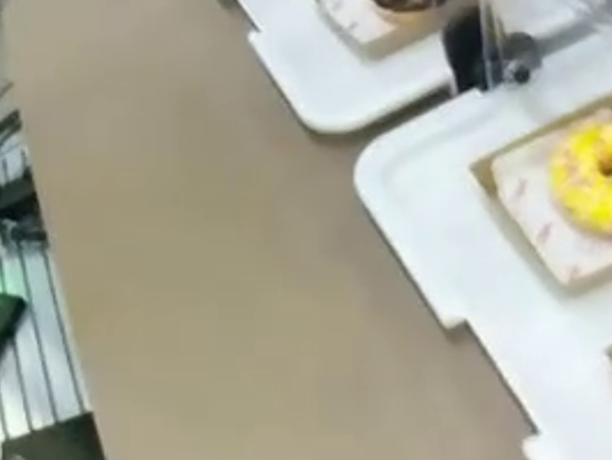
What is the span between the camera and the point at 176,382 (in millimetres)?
604

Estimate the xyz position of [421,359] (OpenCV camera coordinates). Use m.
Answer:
(0.078, 0.086, 0.558)

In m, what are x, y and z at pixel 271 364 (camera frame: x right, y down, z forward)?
(-0.025, 0.095, 0.592)

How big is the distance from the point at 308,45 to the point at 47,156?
0.923 feet

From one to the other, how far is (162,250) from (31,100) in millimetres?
319

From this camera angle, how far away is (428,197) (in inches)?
24.74

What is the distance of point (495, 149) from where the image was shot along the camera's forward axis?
633 mm

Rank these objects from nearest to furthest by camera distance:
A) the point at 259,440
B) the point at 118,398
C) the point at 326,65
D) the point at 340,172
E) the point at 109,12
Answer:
1. the point at 259,440
2. the point at 118,398
3. the point at 340,172
4. the point at 326,65
5. the point at 109,12

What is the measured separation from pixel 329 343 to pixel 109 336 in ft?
0.60

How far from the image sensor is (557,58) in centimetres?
65.9

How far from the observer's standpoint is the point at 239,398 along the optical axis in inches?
22.90

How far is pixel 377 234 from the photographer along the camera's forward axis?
2.079ft

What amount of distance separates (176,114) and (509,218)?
349 mm

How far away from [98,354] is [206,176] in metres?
0.18

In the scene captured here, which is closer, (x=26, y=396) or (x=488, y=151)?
(x=488, y=151)

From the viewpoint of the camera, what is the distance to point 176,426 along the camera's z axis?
58.2cm

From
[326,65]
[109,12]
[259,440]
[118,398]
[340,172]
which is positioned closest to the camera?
[259,440]

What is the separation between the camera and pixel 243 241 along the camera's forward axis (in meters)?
0.67

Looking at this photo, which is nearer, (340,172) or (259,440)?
(259,440)

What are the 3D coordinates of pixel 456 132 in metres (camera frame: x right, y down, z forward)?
(0.117, -0.076, 0.648)

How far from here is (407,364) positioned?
55.8 centimetres

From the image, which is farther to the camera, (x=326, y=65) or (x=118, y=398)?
(x=326, y=65)

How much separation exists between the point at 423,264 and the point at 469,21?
205 millimetres
